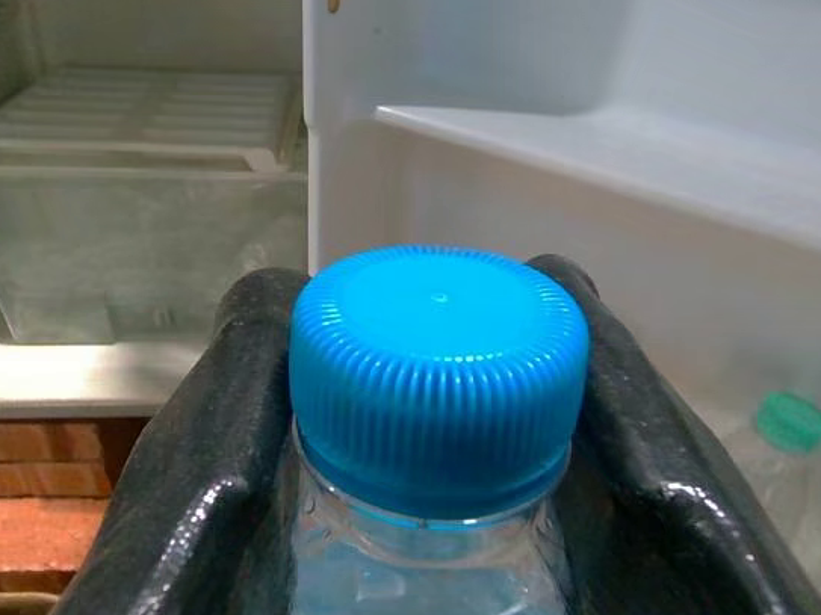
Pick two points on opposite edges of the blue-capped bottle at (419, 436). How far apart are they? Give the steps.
Physical size ≈ 2.9 cm
Edge pixels: (295, 436), (570, 436)
Size in the image = 570 − 295 = 275 px
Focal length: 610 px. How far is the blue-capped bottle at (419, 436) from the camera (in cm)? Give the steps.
Distance = focal length × physical size / size in the image = 610 × 2.9 / 275 = 6.4 cm
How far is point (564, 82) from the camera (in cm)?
32.3
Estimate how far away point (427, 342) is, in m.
0.061
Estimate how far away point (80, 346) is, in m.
0.708
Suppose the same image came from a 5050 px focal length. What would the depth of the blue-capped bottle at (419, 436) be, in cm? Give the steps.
Distance = focal length × physical size / size in the image = 5050 × 2.9 / 275 = 53.3 cm
